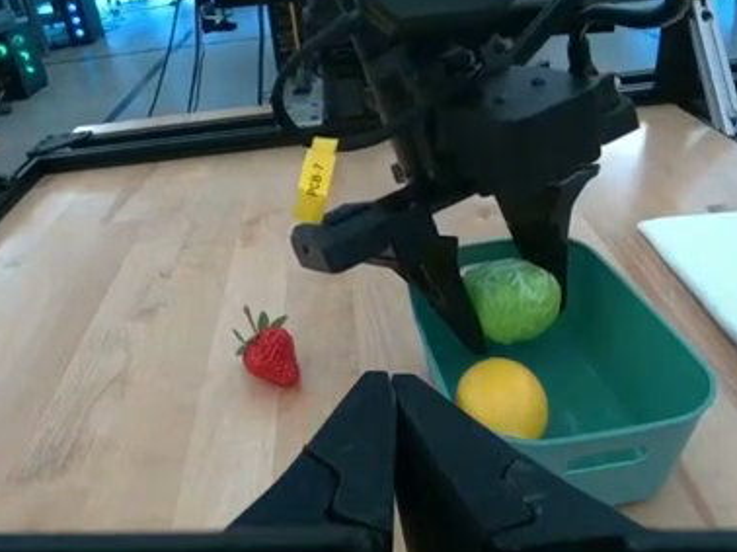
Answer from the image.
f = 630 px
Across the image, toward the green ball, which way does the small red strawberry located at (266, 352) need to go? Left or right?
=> Right
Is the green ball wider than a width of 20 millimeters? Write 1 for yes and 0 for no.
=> 1
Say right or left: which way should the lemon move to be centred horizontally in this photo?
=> Left
